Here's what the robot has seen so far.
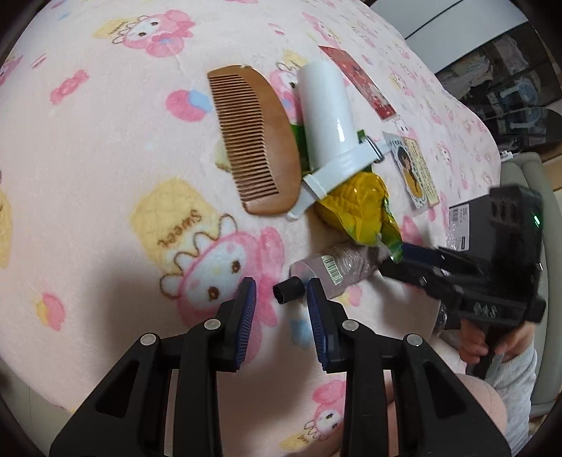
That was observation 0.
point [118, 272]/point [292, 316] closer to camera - Point [118, 272].
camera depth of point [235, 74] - 12.8 cm.
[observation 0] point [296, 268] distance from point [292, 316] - 3.0 cm.
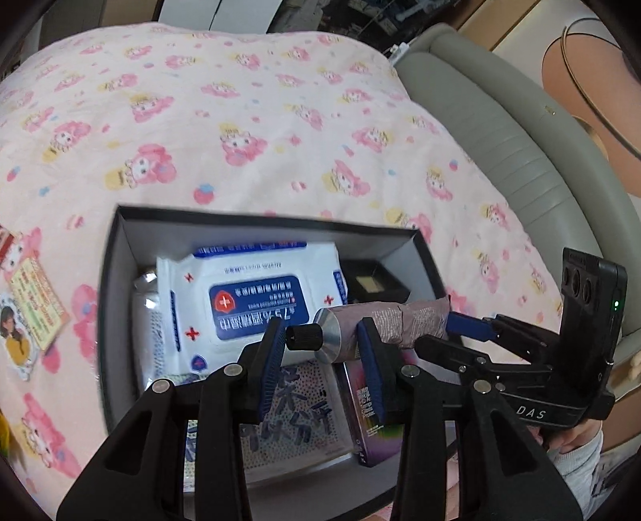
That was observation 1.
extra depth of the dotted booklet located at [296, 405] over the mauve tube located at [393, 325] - 3.9 cm.
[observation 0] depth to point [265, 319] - 11.6 cm.
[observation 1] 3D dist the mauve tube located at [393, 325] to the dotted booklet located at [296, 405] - 11.0 cm.
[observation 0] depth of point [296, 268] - 13.0 cm.
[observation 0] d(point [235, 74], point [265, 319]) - 16.9 cm.
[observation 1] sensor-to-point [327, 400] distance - 19.3 cm.
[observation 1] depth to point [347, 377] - 21.1 cm.
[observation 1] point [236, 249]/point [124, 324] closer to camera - Point [124, 324].
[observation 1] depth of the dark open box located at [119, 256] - 13.2 cm.
